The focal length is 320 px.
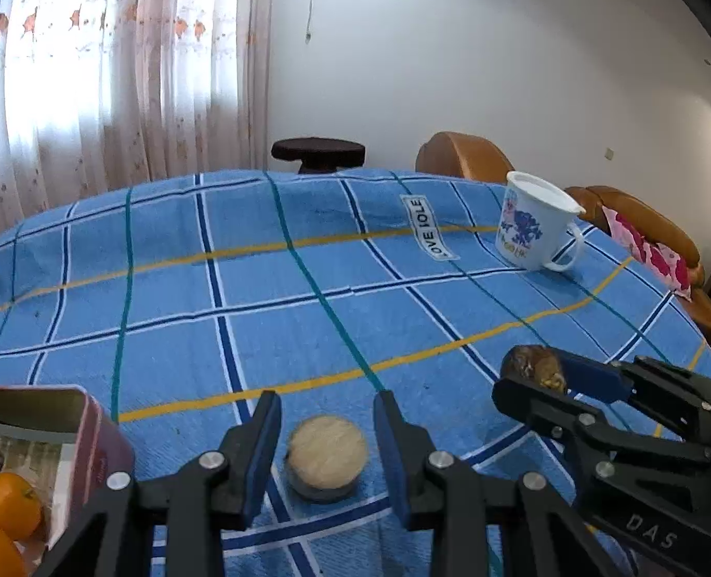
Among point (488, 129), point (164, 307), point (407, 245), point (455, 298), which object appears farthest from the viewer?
point (488, 129)

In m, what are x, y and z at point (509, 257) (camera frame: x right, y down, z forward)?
(0.188, -0.041, 0.355)

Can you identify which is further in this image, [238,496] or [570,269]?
[570,269]

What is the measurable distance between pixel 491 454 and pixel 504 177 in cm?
126.2

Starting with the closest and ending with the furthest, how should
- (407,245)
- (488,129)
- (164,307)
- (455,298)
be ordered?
1. (164,307)
2. (455,298)
3. (407,245)
4. (488,129)

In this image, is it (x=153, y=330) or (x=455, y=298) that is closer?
(x=153, y=330)

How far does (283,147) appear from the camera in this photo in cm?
180.4

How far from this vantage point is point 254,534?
0.10 meters

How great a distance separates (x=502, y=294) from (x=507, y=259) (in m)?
0.10

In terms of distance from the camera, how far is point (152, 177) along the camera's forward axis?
1110 millimetres

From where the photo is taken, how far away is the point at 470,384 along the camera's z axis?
186 mm

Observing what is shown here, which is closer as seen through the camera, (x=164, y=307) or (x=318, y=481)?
(x=318, y=481)

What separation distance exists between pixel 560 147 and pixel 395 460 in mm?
2831

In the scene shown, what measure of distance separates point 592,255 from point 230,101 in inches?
78.42

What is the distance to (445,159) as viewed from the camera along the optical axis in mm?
1370

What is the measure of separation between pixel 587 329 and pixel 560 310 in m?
0.04

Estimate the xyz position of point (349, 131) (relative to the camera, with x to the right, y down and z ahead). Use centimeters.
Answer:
(-2.7, -119.0, 220.0)

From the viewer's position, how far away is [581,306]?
292mm

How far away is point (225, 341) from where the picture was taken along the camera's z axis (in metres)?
0.19

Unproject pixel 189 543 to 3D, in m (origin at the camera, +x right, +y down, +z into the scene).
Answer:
(-0.032, 0.050, 0.041)

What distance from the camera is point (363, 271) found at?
281 mm

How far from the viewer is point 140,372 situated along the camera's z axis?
15.9 centimetres

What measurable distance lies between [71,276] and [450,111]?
244.7 centimetres
